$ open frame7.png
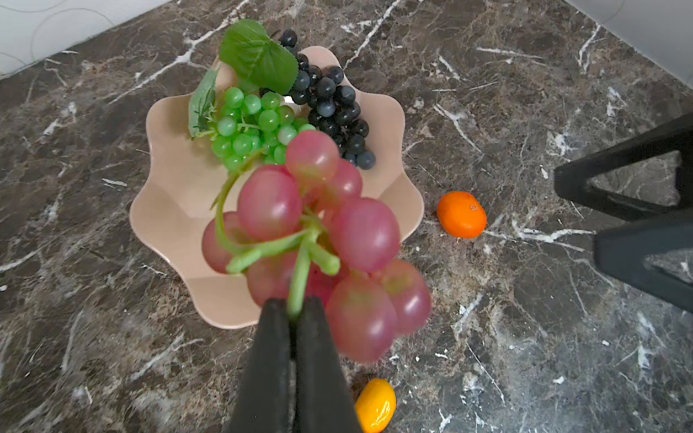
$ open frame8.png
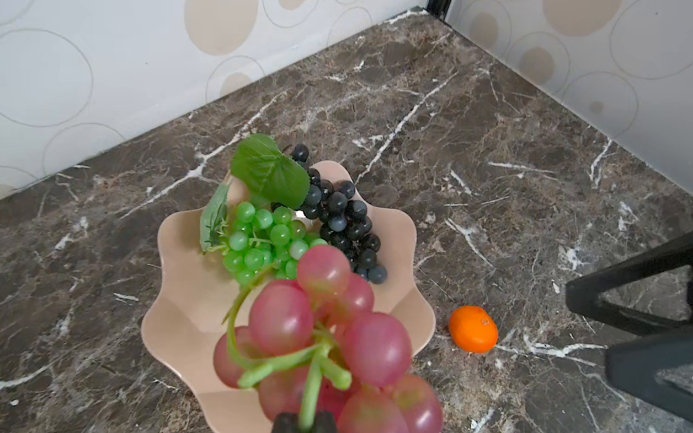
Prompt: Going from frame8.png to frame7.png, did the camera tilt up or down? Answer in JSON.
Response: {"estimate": "down"}

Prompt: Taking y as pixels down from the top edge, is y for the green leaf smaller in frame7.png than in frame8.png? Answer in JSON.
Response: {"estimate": "yes"}

